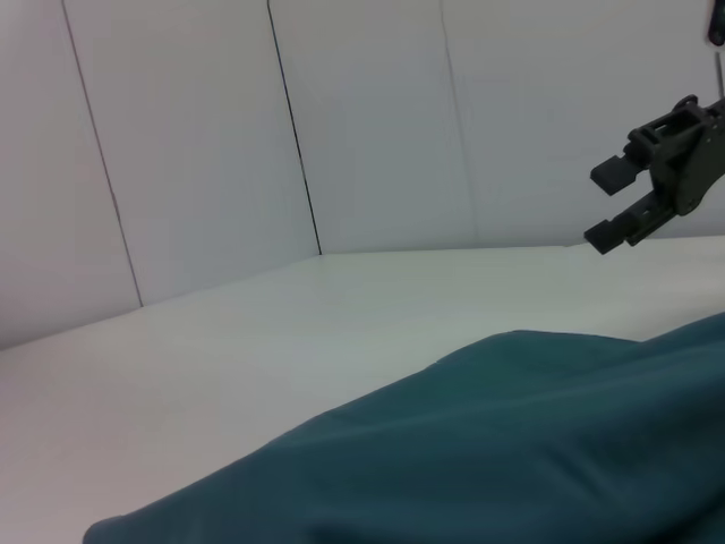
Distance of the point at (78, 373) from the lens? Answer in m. 0.783
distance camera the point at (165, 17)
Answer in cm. 120.0
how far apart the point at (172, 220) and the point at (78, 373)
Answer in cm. 45.9
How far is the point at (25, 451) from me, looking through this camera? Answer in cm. 54.9
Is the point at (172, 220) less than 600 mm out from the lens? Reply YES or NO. NO.
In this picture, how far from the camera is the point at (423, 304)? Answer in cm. 78.3
